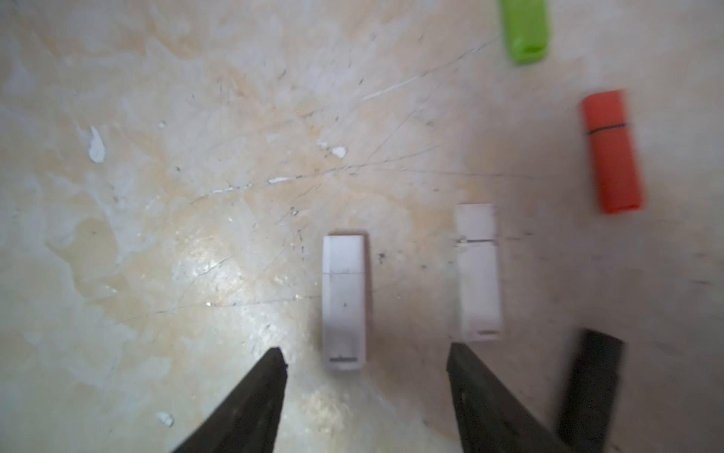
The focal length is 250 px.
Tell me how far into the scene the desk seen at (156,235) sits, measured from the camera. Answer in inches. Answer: 4.9 in.
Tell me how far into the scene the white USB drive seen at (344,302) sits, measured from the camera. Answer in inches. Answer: 4.8 in.
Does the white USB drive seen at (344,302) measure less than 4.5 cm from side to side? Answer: Yes.
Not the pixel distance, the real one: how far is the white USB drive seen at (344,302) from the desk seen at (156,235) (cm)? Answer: 9.7 cm.
